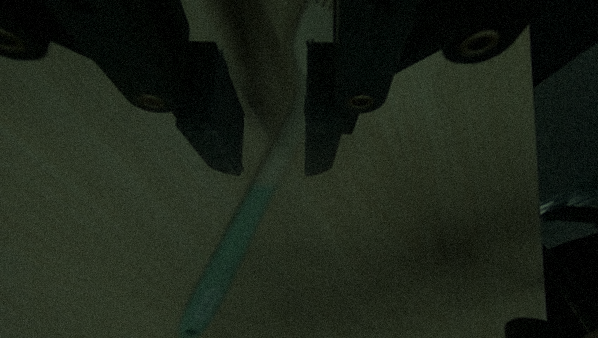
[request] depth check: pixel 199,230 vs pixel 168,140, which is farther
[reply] pixel 199,230
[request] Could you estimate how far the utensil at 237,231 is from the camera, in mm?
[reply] approximately 136 mm
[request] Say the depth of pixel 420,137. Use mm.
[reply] approximately 134 mm
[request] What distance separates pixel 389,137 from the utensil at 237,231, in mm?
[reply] approximately 78 mm
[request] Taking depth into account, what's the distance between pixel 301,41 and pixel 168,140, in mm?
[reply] approximately 62 mm
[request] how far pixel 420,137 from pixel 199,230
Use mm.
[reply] approximately 107 mm
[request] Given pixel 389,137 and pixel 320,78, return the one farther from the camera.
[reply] pixel 389,137
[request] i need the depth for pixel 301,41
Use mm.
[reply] approximately 104 mm
